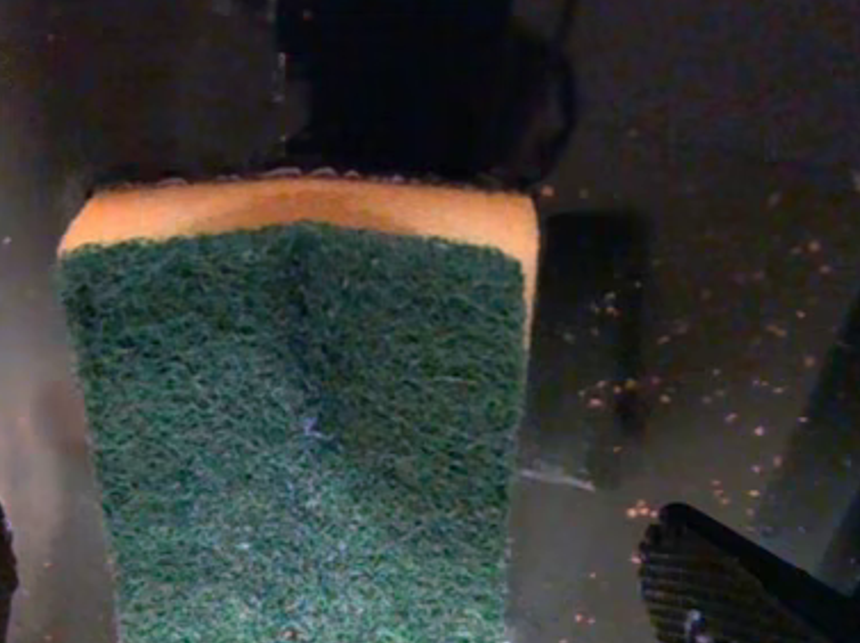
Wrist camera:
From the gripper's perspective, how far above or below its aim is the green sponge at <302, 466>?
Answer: Up by 12 millimetres
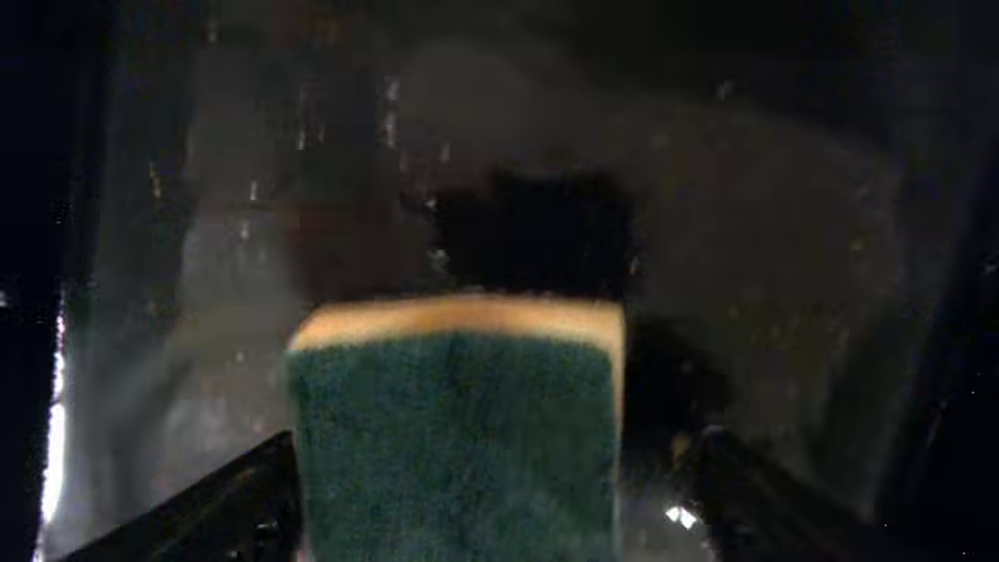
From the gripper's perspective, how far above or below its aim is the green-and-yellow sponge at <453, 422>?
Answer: Up by 18 millimetres
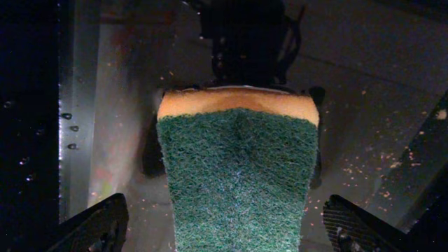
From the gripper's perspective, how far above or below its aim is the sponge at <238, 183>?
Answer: Up by 20 millimetres
